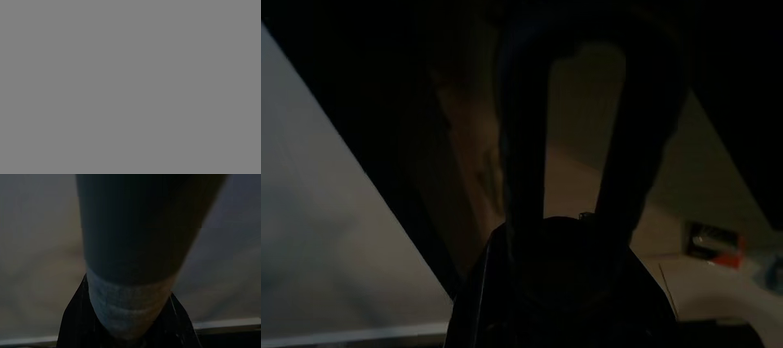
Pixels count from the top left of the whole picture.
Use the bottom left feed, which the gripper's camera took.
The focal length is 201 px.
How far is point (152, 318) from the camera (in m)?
0.07
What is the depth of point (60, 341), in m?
0.06
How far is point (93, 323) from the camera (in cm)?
6.5
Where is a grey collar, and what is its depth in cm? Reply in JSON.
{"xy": [127, 305], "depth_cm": 5.7}
